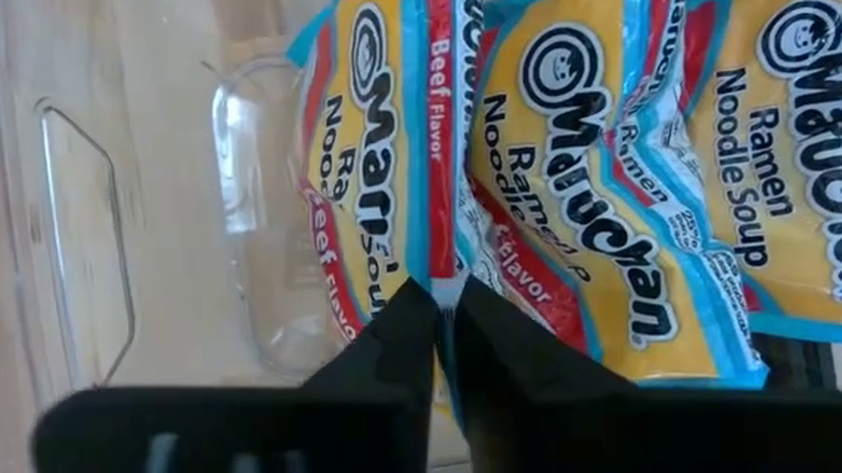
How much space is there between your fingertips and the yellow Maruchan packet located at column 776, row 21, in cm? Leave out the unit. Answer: 14.3
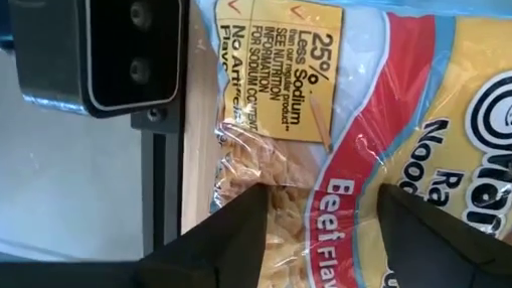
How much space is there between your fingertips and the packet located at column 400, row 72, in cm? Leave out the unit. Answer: 4.6
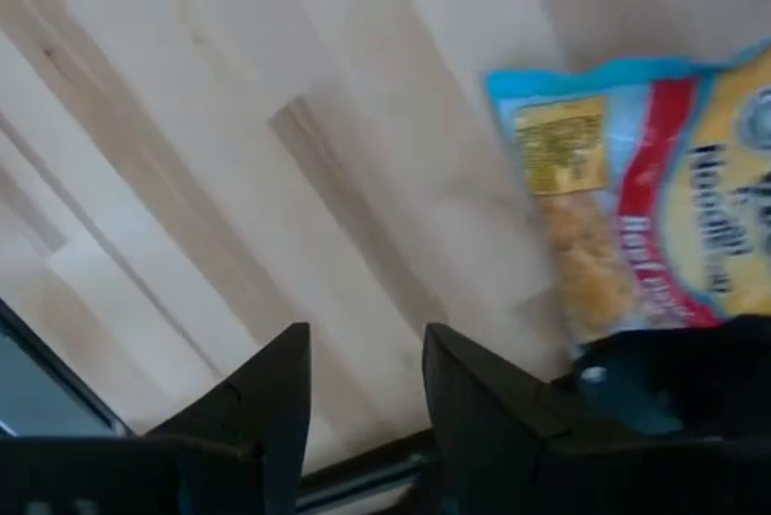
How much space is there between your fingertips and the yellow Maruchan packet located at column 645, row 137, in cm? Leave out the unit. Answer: 13.7
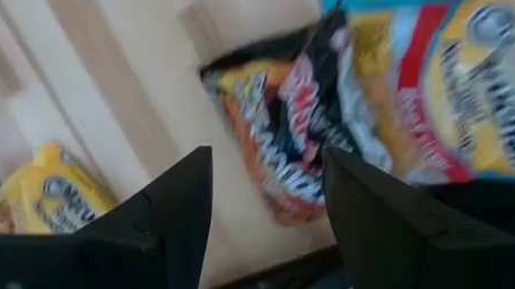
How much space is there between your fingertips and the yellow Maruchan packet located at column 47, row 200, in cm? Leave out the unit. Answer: 25.8
